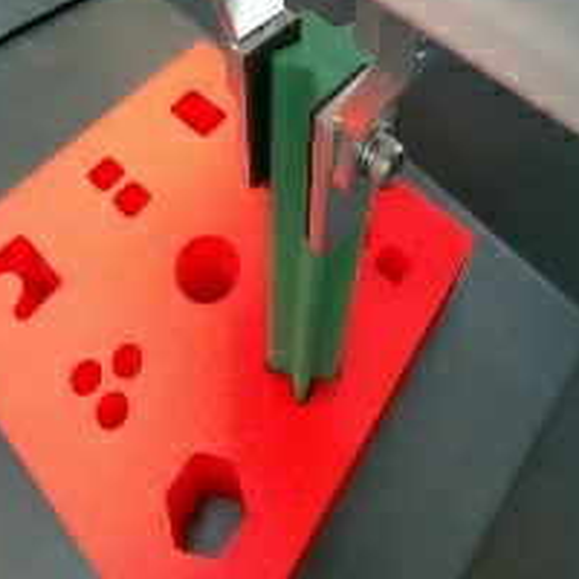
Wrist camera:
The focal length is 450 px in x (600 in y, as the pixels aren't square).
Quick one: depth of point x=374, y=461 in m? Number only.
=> 0.259
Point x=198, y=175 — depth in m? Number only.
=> 0.280
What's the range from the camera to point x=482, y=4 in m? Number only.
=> 0.066
